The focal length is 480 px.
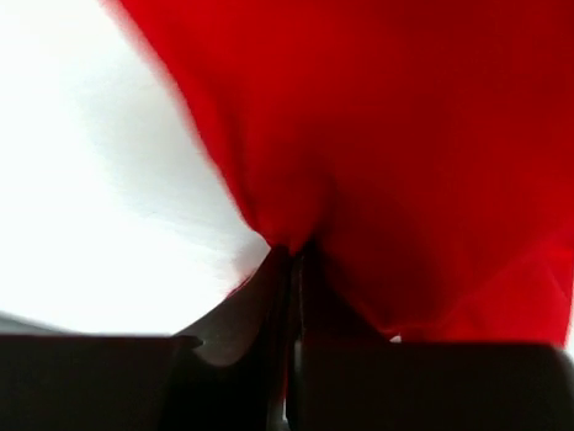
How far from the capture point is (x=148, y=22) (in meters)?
0.11

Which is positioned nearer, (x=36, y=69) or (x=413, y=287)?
(x=36, y=69)

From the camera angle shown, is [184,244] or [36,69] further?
[184,244]

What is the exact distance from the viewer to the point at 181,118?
0.12 m

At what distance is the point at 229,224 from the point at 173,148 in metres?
0.03

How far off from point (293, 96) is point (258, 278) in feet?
0.14

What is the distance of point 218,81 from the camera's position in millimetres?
116

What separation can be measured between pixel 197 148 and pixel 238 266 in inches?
1.86

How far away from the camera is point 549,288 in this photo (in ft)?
0.44

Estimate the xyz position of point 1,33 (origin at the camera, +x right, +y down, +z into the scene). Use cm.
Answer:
(-6.7, -4.3, 11.5)

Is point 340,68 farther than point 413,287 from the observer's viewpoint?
No

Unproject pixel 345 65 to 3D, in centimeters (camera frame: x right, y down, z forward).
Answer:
(1.3, -3.4, 10.7)

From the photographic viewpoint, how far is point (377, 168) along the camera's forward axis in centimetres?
12.0

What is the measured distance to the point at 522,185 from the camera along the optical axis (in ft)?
0.38

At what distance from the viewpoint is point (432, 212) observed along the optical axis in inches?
4.92

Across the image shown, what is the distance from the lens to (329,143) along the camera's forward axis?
0.12m

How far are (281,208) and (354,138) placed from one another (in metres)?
0.03

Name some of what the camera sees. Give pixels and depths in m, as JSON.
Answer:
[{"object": "red cloth", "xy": [414, 80], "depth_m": 0.106}]
